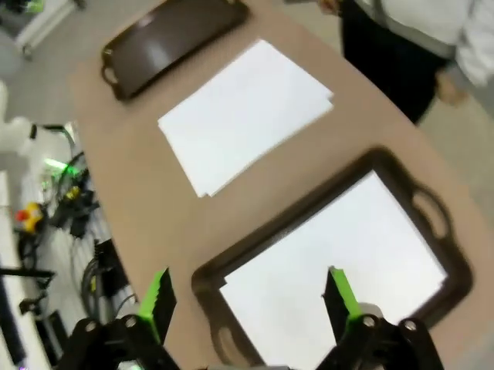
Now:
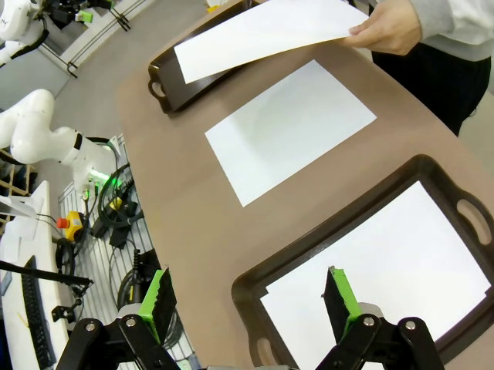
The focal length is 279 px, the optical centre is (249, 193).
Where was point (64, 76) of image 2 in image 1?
[18, 61]
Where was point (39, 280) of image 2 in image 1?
[5, 276]
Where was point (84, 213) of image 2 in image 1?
[43, 203]
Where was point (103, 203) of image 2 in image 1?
[60, 193]
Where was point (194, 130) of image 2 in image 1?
[148, 118]
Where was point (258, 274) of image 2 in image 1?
[217, 265]
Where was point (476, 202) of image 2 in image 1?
[433, 194]
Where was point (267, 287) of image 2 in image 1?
[225, 278]
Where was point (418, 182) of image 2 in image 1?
[374, 172]
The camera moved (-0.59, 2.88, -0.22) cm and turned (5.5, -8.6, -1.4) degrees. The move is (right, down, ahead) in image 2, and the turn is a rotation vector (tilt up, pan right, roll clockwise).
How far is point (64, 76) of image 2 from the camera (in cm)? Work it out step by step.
Match in image 1: (18, 61)
Lens distortion: too large to triangulate
Estimated depth ≈ 343.6 cm
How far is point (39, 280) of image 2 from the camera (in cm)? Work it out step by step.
Match in image 1: (5, 276)
Lens distortion: too large to triangulate
Estimated depth ≈ 80.3 cm
